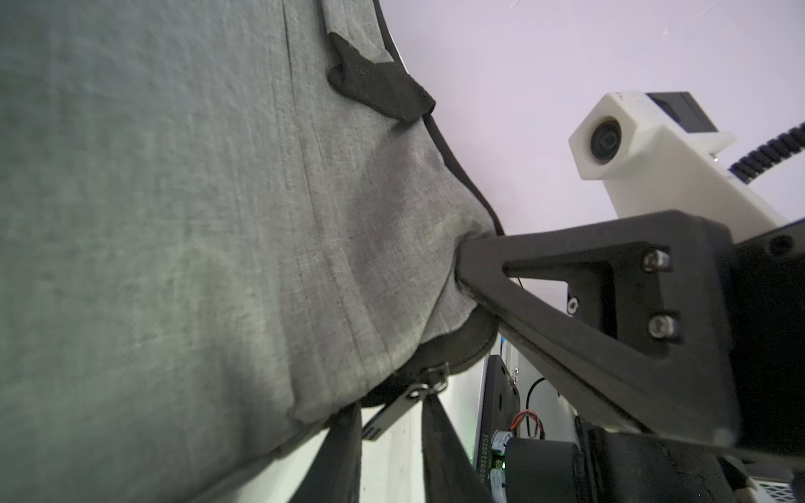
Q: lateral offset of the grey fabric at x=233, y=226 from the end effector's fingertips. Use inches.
left 1.6 in
